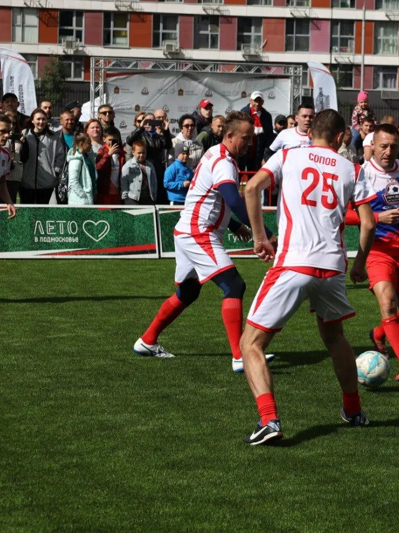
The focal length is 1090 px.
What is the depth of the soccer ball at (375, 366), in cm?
774.6
